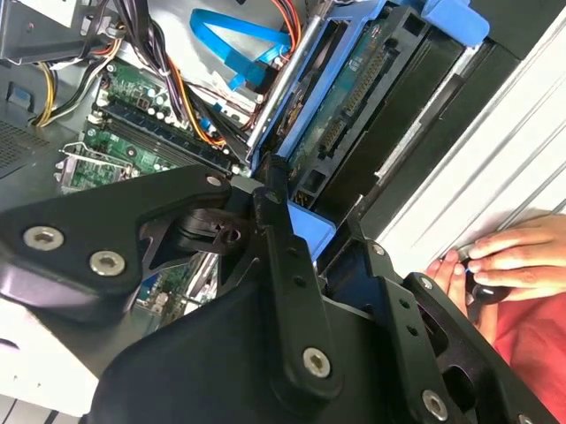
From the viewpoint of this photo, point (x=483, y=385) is 9.2 cm away.
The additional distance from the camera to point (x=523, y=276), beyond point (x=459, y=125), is 18.9 cm.
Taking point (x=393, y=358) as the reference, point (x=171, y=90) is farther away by 21.3 cm.
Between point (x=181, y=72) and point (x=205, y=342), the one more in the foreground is point (x=205, y=342).
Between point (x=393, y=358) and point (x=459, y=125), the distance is 16.4 cm.
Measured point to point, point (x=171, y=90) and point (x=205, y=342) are 26.9 cm apart.
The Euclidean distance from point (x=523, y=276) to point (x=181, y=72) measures 43.0 cm.
